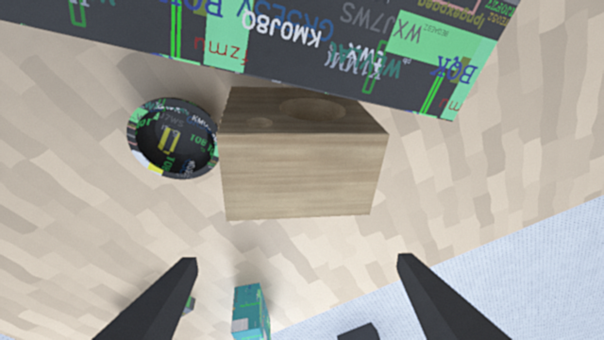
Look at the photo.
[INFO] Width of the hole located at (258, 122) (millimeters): 14
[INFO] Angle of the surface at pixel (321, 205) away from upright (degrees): 90
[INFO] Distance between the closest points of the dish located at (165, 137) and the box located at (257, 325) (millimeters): 157
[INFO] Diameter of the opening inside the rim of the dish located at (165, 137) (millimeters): 50
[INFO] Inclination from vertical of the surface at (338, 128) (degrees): 1
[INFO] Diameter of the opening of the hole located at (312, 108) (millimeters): 39
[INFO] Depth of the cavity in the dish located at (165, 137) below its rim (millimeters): 16
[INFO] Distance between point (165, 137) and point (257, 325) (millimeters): 193
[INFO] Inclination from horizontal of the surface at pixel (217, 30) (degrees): 0
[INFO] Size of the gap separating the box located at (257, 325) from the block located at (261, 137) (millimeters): 162
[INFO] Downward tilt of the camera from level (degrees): 57
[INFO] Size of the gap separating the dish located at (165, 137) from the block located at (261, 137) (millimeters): 7
